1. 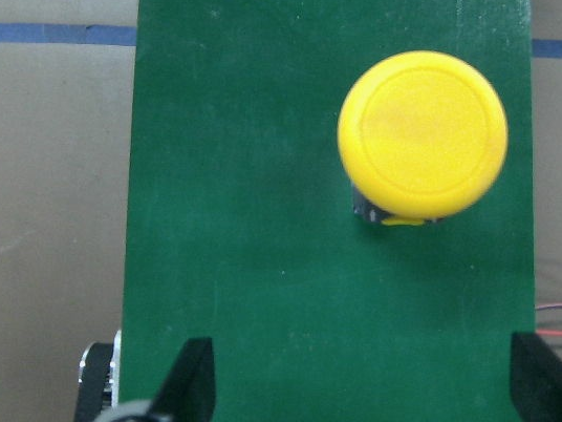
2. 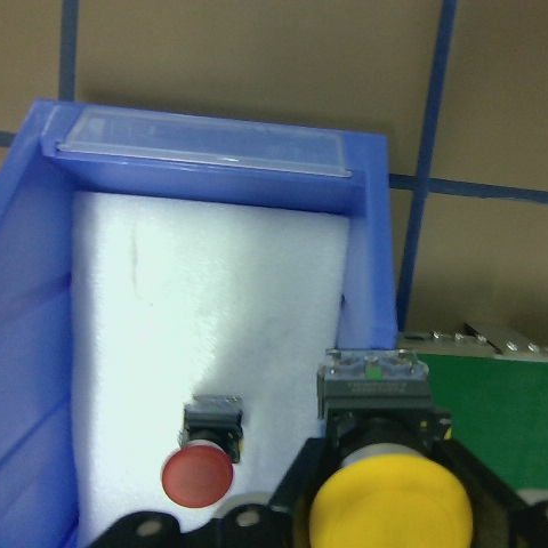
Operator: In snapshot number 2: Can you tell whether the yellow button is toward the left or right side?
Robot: right
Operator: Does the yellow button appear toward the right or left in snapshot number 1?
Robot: right
